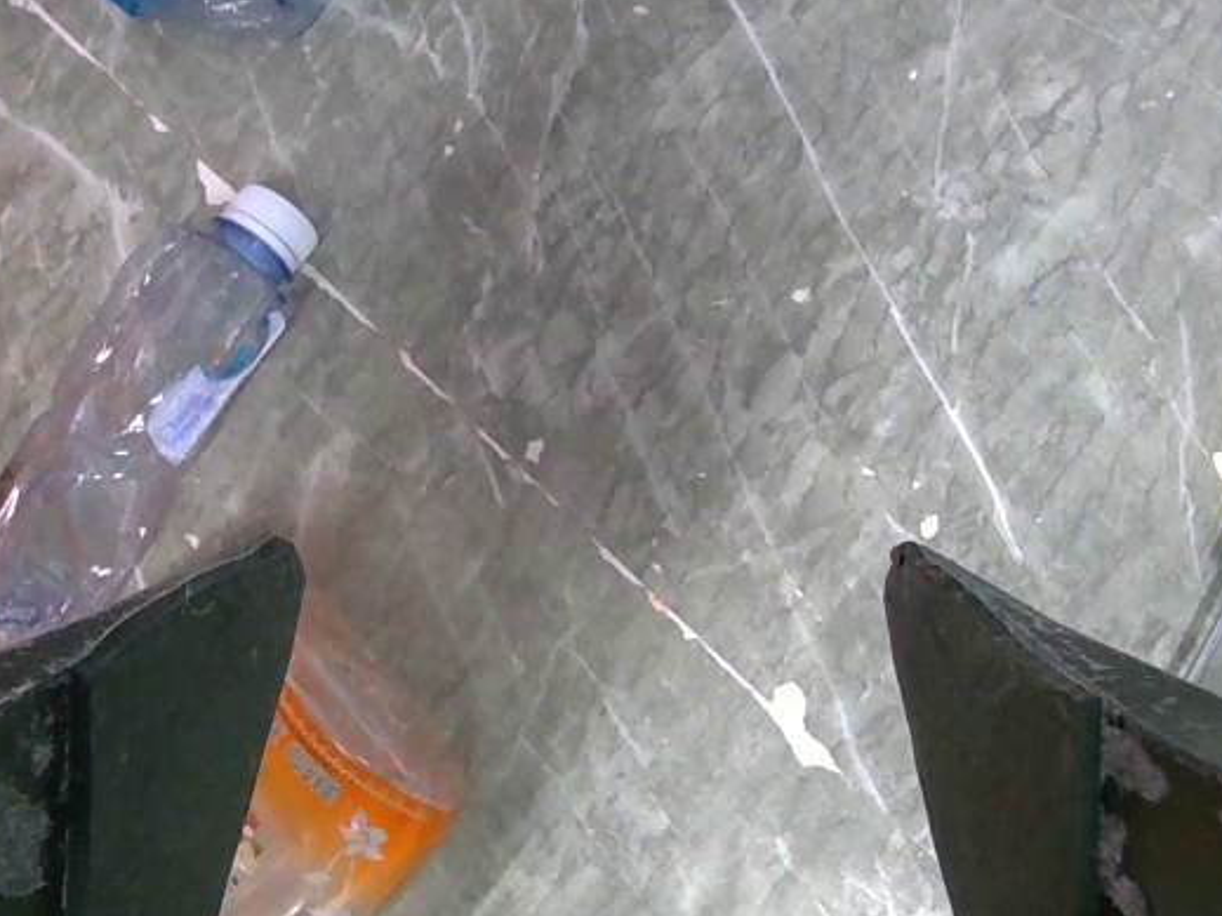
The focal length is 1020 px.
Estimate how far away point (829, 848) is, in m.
0.339
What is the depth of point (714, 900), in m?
0.338
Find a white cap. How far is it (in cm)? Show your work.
Position in the image: (255, 210)
Endpoints: (237, 197), (313, 252)
Size in the image = sqrt((313 - 237)^2 + (252 - 197)^2) = 94 px
Actual size ≈ 3.1 cm
Depth = focal length * actual size / size in the image = 1020 * 3.1 / 94 = 33.6 cm
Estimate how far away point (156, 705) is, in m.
0.105
